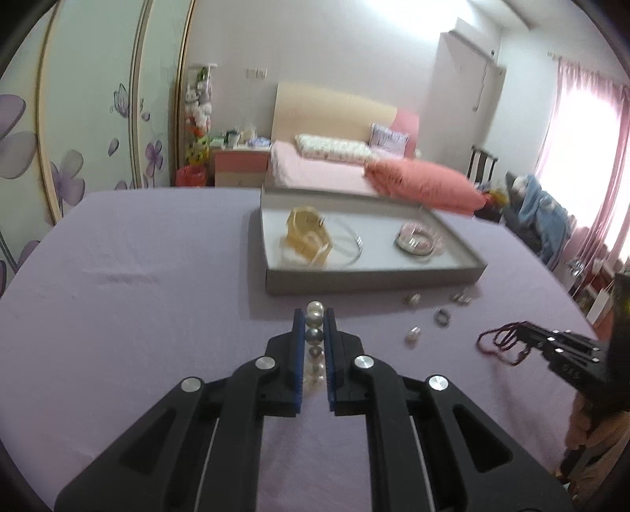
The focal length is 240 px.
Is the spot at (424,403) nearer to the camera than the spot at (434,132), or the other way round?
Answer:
The spot at (424,403)
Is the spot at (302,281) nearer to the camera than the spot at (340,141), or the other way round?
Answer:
The spot at (302,281)
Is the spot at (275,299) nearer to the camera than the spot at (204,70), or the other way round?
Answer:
The spot at (275,299)
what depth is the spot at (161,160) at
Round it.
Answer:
Approximately 1.5 m
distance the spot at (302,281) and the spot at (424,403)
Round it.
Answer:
Approximately 0.2 m
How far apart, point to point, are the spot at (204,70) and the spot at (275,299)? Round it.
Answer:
Approximately 2.1 m
